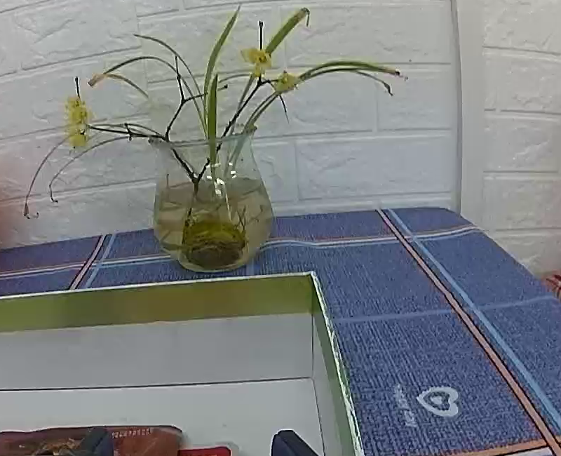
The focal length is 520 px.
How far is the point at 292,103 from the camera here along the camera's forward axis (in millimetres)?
552

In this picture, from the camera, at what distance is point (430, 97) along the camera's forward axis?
1.837ft

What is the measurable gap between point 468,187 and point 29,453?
0.532 m

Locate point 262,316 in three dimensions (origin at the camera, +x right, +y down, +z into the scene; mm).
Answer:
(-9, 47, 277)

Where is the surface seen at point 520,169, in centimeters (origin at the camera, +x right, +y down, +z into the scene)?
(29.5, -7.9, 59.4)

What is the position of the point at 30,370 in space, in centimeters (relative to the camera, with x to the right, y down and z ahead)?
(-15.0, 8.4, 28.2)

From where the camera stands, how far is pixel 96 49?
51.2 cm

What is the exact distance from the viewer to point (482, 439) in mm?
239

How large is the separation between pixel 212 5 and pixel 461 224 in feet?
1.116

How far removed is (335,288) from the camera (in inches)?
16.14

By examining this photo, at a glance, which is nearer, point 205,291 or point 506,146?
point 205,291

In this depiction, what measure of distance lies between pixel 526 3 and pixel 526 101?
0.389 ft

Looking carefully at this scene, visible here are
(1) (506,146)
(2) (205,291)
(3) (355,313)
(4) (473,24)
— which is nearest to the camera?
(2) (205,291)

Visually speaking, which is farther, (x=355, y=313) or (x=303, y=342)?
(x=355, y=313)

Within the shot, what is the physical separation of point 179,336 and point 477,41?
1.532 ft

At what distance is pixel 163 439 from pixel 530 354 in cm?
23.4

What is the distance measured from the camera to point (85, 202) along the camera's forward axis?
0.565 metres

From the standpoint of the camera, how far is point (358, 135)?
0.568 m

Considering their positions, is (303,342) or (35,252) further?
(35,252)

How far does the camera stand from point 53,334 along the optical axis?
275 mm

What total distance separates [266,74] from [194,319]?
0.238 m

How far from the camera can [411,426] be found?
25.3cm

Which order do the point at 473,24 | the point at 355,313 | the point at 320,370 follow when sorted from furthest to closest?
the point at 473,24, the point at 355,313, the point at 320,370
